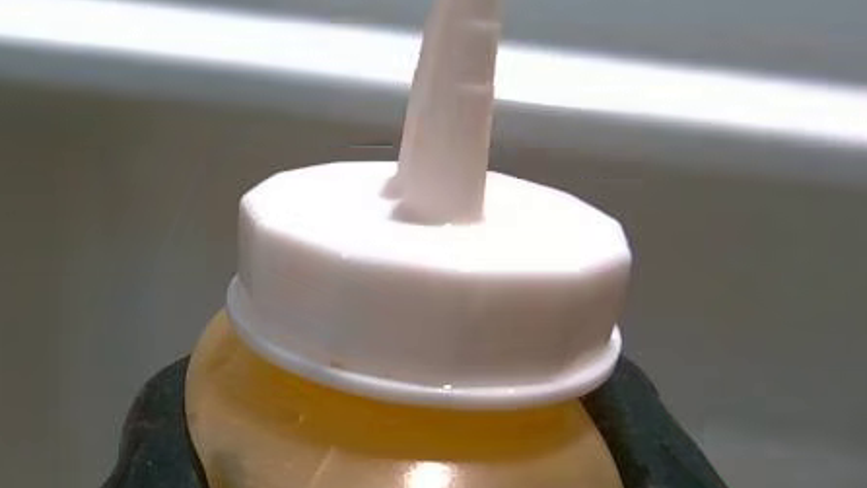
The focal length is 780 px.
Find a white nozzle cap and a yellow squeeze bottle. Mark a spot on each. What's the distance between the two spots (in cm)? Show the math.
White nozzle cap: at (432, 278), depth ≈ 5.6 cm
Yellow squeeze bottle: at (415, 483), depth ≈ 5.8 cm
Gap in the image plane ≈ 1.5 cm
Depth gap = 5.8 - 5.6 = 0.2 cm
Distance = √(gap in the image plane² + depth gap²) = √(1.5² + 0.2²) = 1.5 cm
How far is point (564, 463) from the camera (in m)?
0.062
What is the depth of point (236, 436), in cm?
6.4
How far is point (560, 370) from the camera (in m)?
0.062
